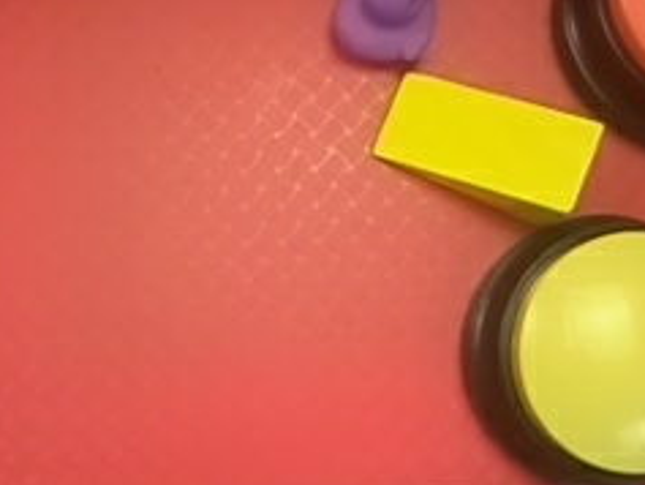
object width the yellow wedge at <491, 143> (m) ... 0.03
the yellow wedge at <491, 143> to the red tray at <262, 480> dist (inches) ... 5
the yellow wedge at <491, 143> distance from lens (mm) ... 277
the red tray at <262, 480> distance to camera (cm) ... 29
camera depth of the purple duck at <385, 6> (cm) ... 27
